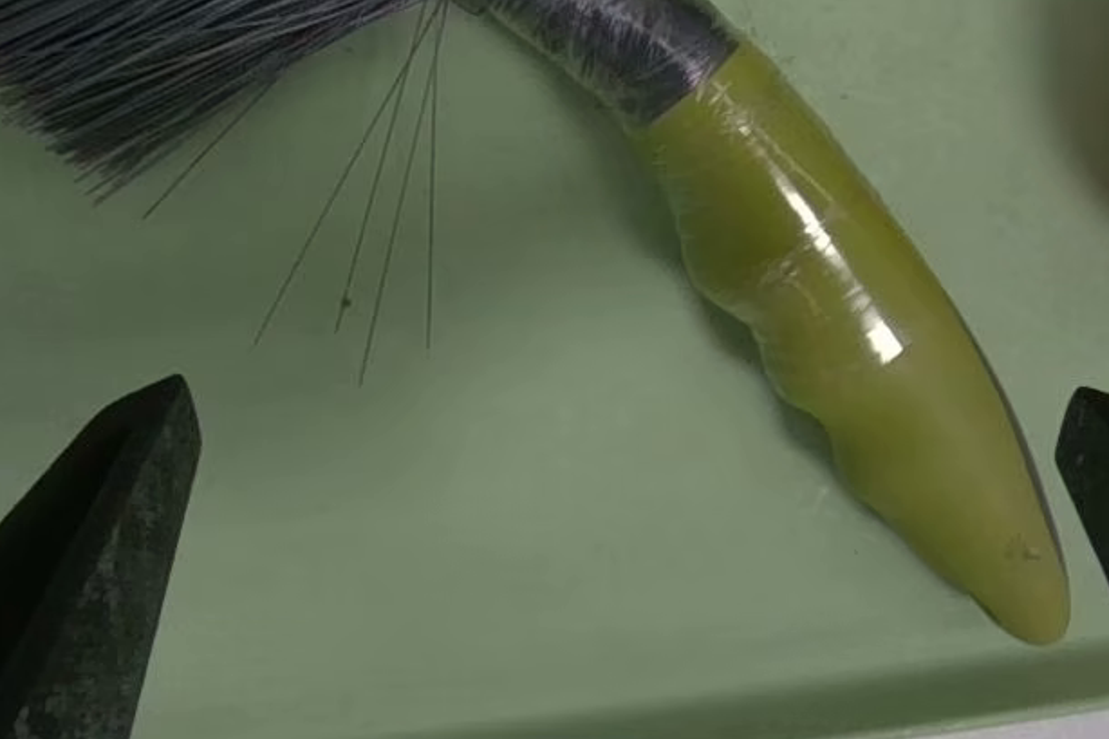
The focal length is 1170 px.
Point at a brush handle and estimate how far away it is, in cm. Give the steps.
Location: (797, 250)
Edge pixels: (807, 411), (951, 301)
Size in pixels = √((951 − 807)² + (411 − 301)²) = 181 px
Physical size ≈ 2.7 cm
Distance from the camera = focal length × physical size / size in pixels = 1170 × 2.7 / 181 = 17.5 cm
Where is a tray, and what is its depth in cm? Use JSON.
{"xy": [540, 579], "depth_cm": 20.7}
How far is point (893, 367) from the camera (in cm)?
17.6
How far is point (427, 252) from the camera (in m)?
0.191
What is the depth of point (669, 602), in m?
0.211
